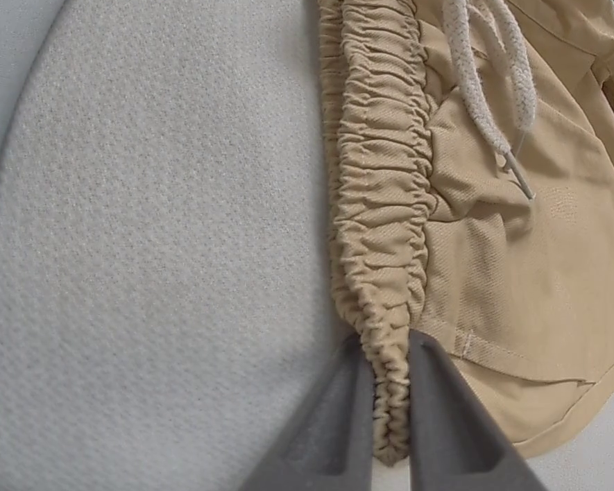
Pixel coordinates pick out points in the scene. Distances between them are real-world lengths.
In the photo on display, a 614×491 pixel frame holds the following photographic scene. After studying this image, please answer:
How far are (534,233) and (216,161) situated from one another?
11.9 cm

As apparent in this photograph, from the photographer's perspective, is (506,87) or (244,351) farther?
(506,87)

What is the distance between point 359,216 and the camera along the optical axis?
3.27 inches

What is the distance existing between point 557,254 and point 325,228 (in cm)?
11.8

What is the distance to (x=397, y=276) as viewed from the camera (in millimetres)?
83

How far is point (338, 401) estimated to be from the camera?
70 millimetres

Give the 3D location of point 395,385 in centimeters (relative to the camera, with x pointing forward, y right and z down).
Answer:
(7.4, 1.7, 3.0)

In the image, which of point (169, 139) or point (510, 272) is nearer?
point (169, 139)

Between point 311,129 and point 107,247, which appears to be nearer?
point 107,247

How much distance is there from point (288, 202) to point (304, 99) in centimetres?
2.9

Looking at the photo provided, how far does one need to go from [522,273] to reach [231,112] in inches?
4.20

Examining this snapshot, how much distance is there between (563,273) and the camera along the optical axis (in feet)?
0.463

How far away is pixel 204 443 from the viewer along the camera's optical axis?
0.070m

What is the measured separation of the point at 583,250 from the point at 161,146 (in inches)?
7.65

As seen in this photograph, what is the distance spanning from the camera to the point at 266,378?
0.079m

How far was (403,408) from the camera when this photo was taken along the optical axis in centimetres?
7.3

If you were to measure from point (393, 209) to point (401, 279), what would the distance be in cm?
1.7

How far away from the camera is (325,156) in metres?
0.090

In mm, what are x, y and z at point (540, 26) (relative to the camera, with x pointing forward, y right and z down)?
(137, 120, -111)

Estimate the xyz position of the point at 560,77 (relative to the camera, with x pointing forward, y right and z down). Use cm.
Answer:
(16.2, 14.9, -9.4)

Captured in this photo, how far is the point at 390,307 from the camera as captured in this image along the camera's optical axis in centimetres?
8.1

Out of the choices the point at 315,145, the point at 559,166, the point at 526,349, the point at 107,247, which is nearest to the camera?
the point at 107,247

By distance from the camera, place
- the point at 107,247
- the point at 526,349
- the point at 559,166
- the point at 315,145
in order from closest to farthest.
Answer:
the point at 107,247, the point at 315,145, the point at 526,349, the point at 559,166
